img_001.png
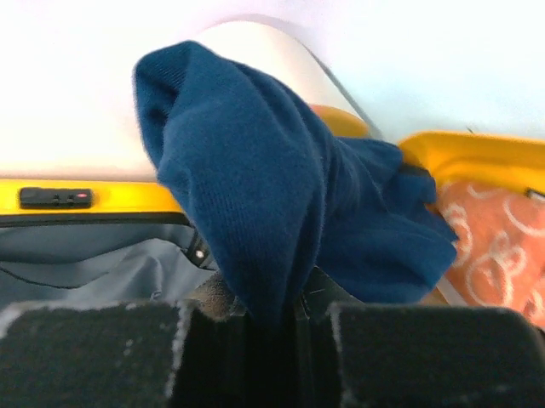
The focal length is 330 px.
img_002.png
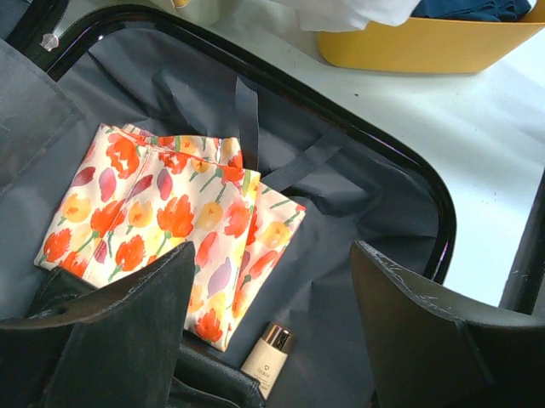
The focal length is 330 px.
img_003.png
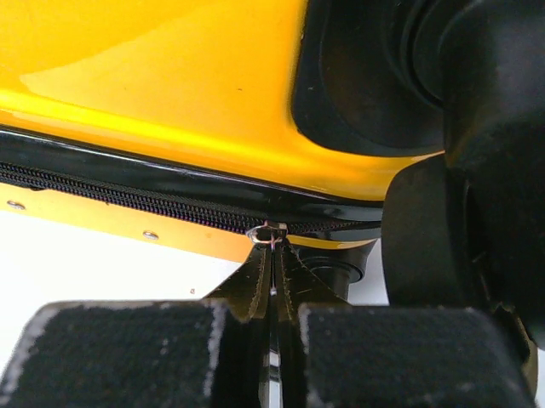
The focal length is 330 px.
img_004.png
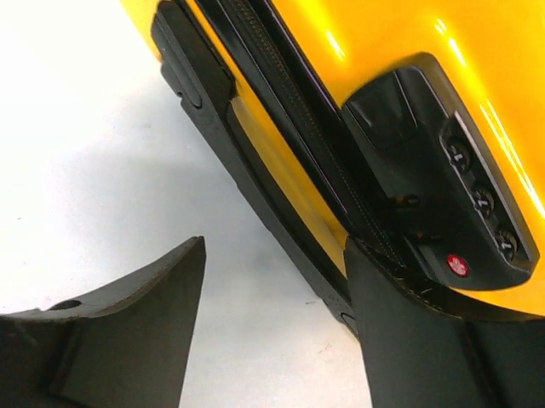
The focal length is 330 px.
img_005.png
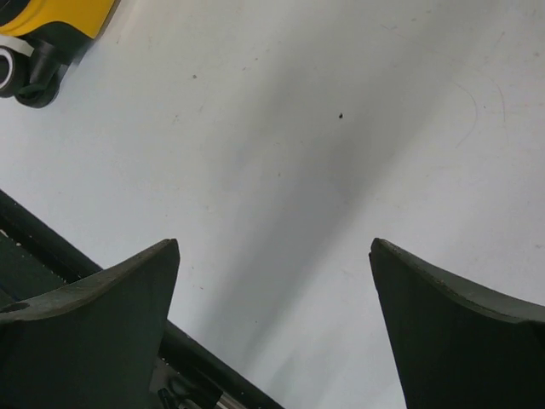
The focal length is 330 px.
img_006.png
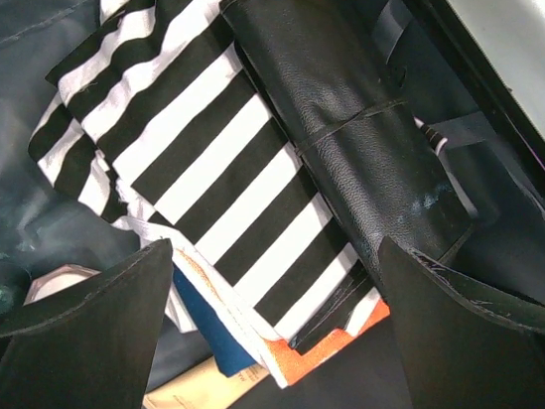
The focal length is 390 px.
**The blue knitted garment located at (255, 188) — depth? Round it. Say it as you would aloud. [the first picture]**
Nine centimetres.

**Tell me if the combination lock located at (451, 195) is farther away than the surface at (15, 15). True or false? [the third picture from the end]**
False.

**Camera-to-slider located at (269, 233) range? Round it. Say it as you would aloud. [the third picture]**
Fourteen centimetres.

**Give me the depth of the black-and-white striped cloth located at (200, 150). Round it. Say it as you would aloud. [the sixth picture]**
Twenty-six centimetres.

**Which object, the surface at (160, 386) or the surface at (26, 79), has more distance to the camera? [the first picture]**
The surface at (26, 79).

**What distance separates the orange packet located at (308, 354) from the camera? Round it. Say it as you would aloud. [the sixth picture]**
Twenty-eight centimetres.

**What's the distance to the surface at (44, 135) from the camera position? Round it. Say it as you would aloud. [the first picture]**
Forty-three centimetres.

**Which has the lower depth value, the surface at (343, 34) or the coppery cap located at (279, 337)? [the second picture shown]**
The coppery cap located at (279, 337).

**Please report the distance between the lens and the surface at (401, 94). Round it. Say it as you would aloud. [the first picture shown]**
Forty-six centimetres.

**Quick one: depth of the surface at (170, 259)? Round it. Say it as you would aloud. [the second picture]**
Twelve centimetres.

